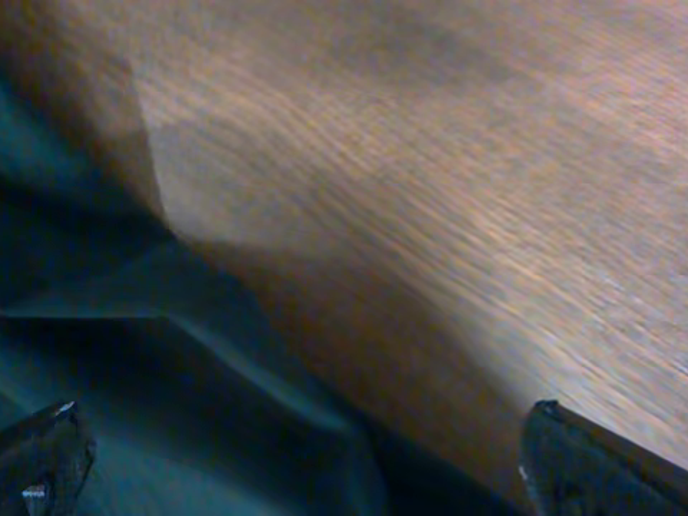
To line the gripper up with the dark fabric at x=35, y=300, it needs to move 4.7 in to the left.
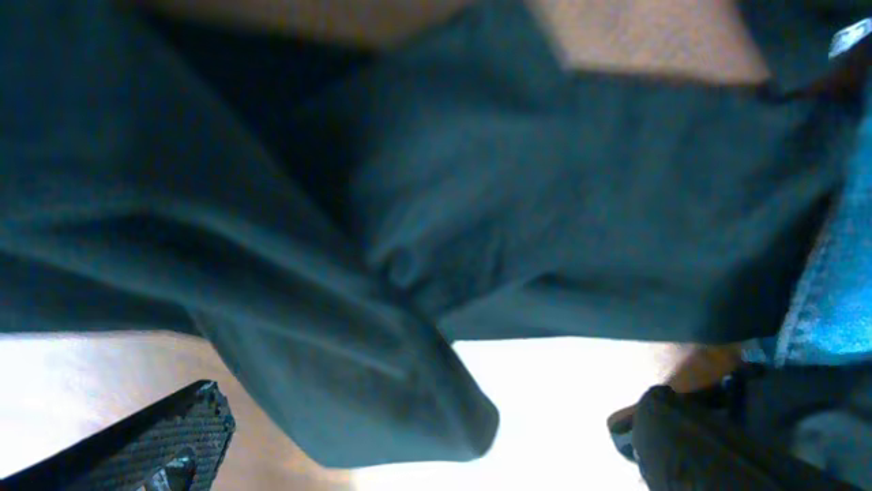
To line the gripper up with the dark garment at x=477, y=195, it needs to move 0.9 in to the right.
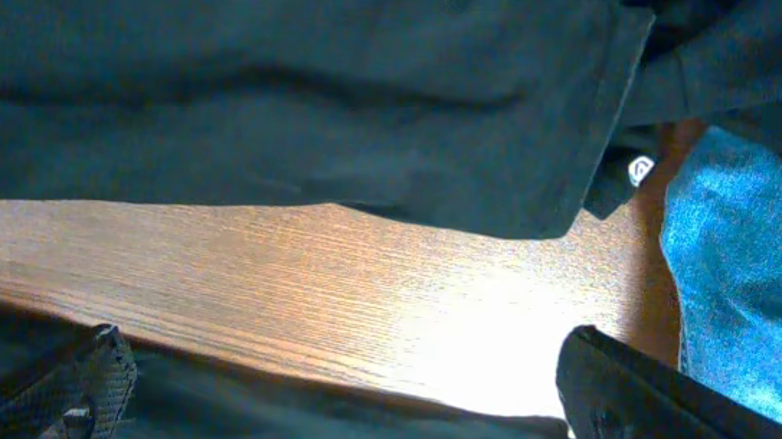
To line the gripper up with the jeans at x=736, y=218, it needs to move 7.9 in to the right.
